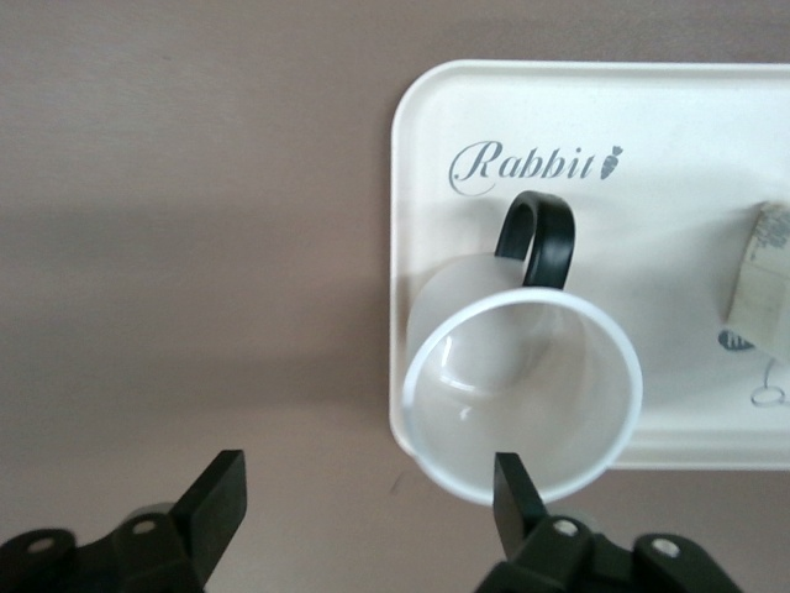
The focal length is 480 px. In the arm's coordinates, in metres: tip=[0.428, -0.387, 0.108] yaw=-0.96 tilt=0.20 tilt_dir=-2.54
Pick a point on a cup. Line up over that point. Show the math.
Cup: pixel (522, 370)
Where the gripper would land: (381, 352)
Gap right in the picture ≈ 0.081 m
Gap up in the picture ≈ -0.009 m
Picture right, in the arm's axes = (cos(yaw), sin(yaw)) = (cos(-0.96), sin(-0.96)) = (0.574, -0.819)
Picture up, in the arm's axes = (-sin(yaw), cos(yaw)) = (0.819, 0.574)
Move = gap right × picture right + gap up × picture up = 0.081 × (0.574, -0.819) + (-0.009) × (0.819, 0.574) = (0.039, -0.072) m
New position = tip + move = (0.428, -0.387) + (0.039, -0.072) = (0.467, -0.459) m
Distance to move = √(0.039² + (-0.072)²) = 0.082 m
Lined up already (within 0.02 m)? 0.082 ≥ 0.02, so no
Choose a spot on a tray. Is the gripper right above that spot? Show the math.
Tray: pixel (664, 155)
Where the gripper would land: (381, 352)
Gap right in the picture ≈ 0.146 m
Gap up in the picture ≈ 0.108 m
Picture right, in the arm's axes = (cos(yaw), sin(yaw)) = (cos(-0.96), sin(-0.96)) = (0.574, -0.819)
Picture up, in the arm's axes = (-sin(yaw), cos(yaw)) = (0.819, 0.574)
Move = gap right × picture right + gap up × picture up = 0.146 × (0.574, -0.819) + 0.108 × (0.819, 0.574) = (0.172, -0.058) m
New position = tip + move = (0.428, -0.387) + (0.172, -0.058) = (0.600, -0.445) m
Distance to move = √(0.172² + (-0.058)²) = 0.182 m
Lined up (within 0.02 m)? 0.182 ≥ 0.02, so no
